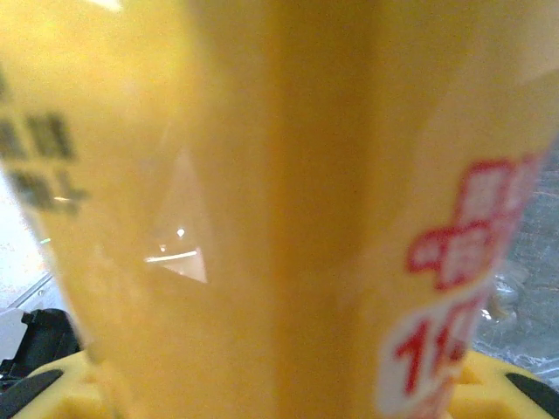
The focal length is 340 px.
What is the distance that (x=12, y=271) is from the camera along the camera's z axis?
624 mm

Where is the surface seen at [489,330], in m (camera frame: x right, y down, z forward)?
(0.185, 0.111, 0.303)

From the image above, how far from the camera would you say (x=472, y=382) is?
0.199 feet

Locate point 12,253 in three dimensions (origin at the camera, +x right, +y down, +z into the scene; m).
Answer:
(-0.488, 0.085, 0.610)

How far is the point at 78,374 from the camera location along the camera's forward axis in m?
0.06

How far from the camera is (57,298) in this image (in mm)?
609

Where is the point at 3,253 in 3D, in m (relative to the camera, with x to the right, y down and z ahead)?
(-0.497, 0.083, 0.601)

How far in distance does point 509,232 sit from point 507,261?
0.105 feet

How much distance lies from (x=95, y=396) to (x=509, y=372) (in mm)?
75

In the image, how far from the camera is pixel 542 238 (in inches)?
12.94

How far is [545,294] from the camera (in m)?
0.30

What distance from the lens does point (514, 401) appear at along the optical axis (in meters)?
0.06

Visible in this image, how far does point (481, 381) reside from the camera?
0.06m

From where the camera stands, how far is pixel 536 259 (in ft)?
1.05
